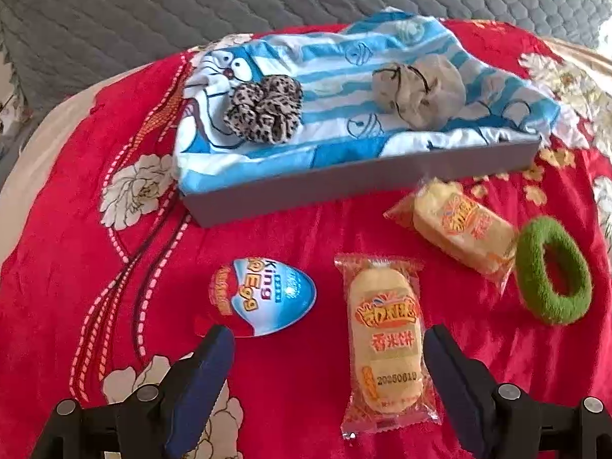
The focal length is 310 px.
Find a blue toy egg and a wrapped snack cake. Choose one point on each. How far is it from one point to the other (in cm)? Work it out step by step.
Blue toy egg: pixel (263, 297), depth: about 16.8 cm
Wrapped snack cake: pixel (387, 345), depth: about 15.9 cm
Offset in the image plane: about 7.1 cm
Depth offset = 16.8 - 15.9 = 0.9 cm
Straight-line distance = sqrt(offset in the image plane^2 + depth offset^2) = sqrt(7.1^2 + 0.9^2) = 7.2 cm
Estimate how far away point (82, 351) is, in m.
0.17
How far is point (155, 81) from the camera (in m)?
0.36
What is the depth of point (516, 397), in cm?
6.6
